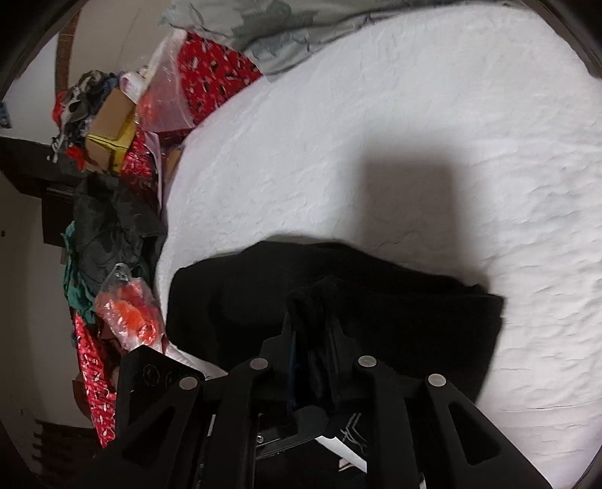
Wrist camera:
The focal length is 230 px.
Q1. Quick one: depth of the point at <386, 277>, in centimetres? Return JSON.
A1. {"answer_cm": 13.9}

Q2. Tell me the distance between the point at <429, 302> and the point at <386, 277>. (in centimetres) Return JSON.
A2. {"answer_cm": 3.3}

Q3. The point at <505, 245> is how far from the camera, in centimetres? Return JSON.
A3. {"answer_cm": 10.3}

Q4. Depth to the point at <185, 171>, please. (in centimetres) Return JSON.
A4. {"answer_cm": 50.8}

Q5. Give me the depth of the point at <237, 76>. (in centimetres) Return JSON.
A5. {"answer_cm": 40.1}

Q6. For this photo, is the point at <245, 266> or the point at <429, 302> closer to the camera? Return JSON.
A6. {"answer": "point at <429, 302>"}

